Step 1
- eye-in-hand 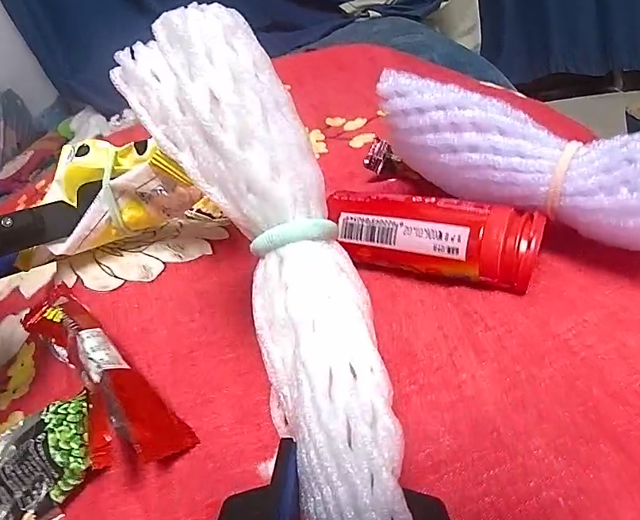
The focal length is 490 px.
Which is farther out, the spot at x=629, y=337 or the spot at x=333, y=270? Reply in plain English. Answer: The more distant is the spot at x=629, y=337.
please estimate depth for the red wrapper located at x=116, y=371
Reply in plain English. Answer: Close to 6 inches.
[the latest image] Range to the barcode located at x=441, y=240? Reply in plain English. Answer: Roughly 7 inches from the viewpoint.
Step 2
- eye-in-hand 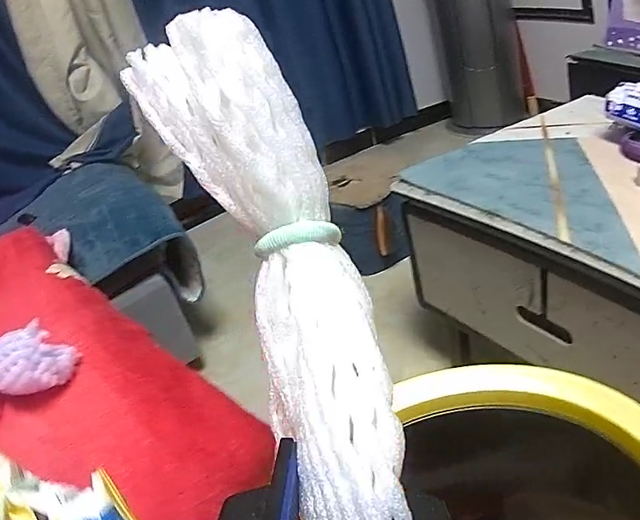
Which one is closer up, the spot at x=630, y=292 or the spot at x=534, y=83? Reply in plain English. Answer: The spot at x=630, y=292 is closer.
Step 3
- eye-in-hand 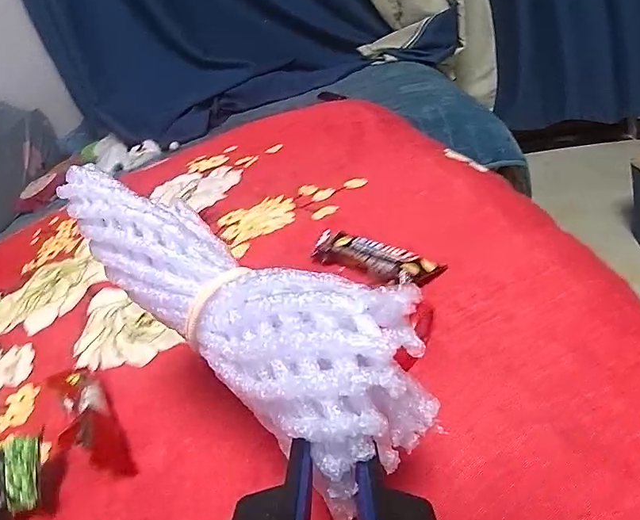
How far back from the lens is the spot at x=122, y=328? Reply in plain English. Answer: It's about 12 inches away.
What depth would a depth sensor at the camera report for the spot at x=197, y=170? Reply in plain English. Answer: Looks like 22 inches.
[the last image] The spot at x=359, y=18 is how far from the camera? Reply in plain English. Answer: I'd estimate 60 inches.
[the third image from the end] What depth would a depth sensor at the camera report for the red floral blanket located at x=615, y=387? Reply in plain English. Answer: I'd say 5 inches.
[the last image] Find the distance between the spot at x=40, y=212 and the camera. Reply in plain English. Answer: That's 52 inches.
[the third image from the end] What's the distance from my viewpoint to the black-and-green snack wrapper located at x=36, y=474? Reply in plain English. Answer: It's roughly 6 inches from the lens.
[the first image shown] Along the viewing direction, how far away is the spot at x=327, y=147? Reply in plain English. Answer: The camera is 13 inches from the spot at x=327, y=147.
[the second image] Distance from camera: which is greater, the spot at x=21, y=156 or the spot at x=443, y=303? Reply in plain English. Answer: The spot at x=21, y=156 lies farther out.
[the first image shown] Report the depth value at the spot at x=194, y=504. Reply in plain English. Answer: About 5 inches.
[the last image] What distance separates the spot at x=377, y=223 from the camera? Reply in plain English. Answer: Around 13 inches.
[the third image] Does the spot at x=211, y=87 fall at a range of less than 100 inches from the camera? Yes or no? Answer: Yes
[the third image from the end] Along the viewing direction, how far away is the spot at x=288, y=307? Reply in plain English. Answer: Maybe 4 inches.
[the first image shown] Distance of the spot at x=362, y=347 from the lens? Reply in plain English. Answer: About 4 inches.
